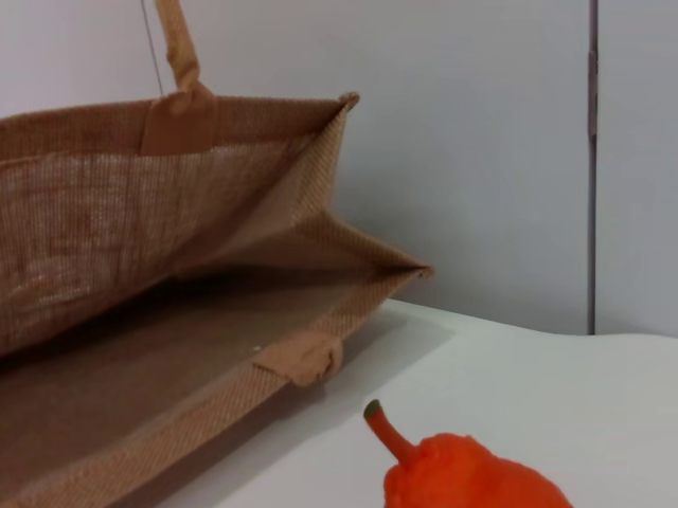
(1) What's the camera depth reading for the spot at pixel 208,433? Answer in a sentence.
Solution: From where the picture was taken, the spot at pixel 208,433 is about 28.7 centimeters away.
(2) Could you estimate how far the spot at pixel 403,397 is from the camera? Answer in a sentence.
Solution: The camera sees the spot at pixel 403,397 at a depth of 32.3 centimeters.
(3) How far into the scene is the spot at pixel 570,56, counting from the camera? Answer in a sentence.
Solution: The picture puts the spot at pixel 570,56 at a depth of 33.4 centimeters.
(4) If you stretched a string from the spot at pixel 631,105 straight to the spot at pixel 534,375, how long would it be? Answer in a sentence.
Solution: The distance separating the spot at pixel 631,105 and the spot at pixel 534,375 is roughly 14.5 centimeters.
